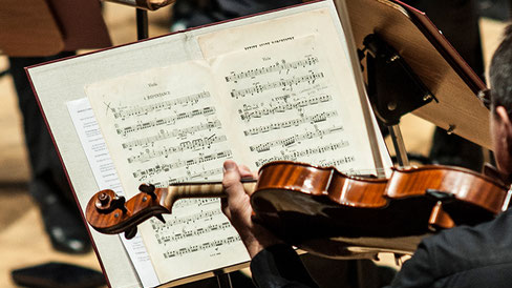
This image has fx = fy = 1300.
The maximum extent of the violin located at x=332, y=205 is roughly 2.3 ft.
